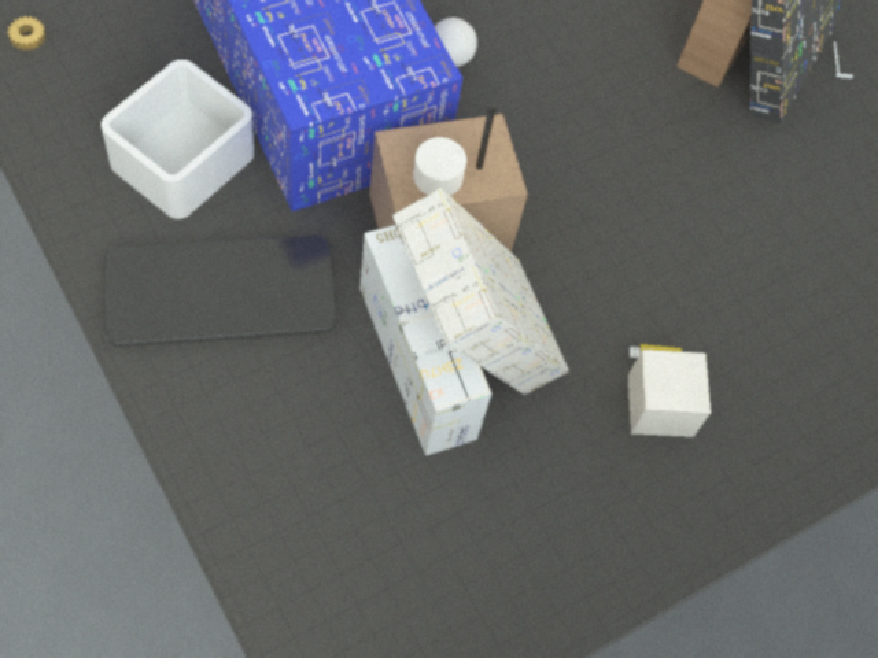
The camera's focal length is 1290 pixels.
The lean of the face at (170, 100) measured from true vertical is 0 deg.
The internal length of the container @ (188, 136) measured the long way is 7.3cm.
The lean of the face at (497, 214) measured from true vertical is 0 deg.
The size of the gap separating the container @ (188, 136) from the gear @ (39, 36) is 11.1cm.
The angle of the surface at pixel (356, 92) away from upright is 90 deg.
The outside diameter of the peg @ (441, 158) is 3.3cm.
